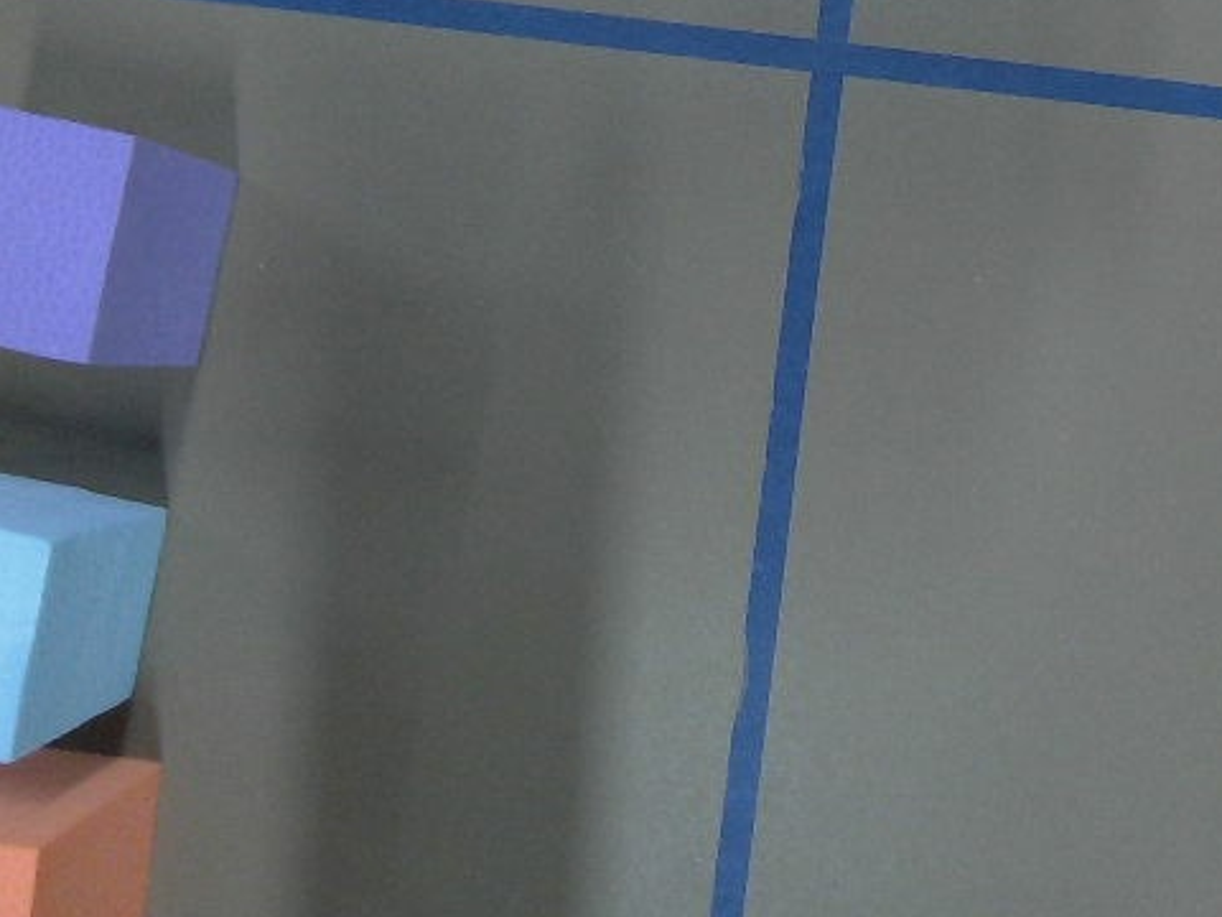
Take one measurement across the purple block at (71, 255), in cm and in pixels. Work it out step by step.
Actual size ≈ 6.0 cm
Edge pixels: (50, 358), (99, 128)
Size in pixels = √((99 − 50)² + (358 − 128)²) = 235 px
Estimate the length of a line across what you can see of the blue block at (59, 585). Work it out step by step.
Actual size ≈ 7.0 cm
Edge pixels: (59, 487), (59, 734)
Size in pixels = 734 − 487 = 247 px
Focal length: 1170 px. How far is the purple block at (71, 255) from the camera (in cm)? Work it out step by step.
Distance from the camera = focal length × actual size ÷ size in pixels = 1170 × 6.0 ÷ 235 = 29.9 cm
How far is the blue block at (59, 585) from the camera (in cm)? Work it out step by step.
Distance from the camera = focal length × actual size ÷ size in pixels = 1170 × 7.0 ÷ 247 = 33.2 cm
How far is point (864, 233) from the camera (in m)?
0.361
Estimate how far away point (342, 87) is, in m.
0.360
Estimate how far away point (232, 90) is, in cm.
36.0
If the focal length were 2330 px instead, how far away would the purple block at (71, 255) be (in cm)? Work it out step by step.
Distance from the camera = focal length × actual size ÷ size in pixels = 2330 × 6.0 ÷ 235 = 59.5 cm
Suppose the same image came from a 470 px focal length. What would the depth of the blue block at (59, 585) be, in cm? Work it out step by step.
Distance from the camera = focal length × actual size ÷ size in pixels = 470 × 7.0 ÷ 247 = 13.3 cm
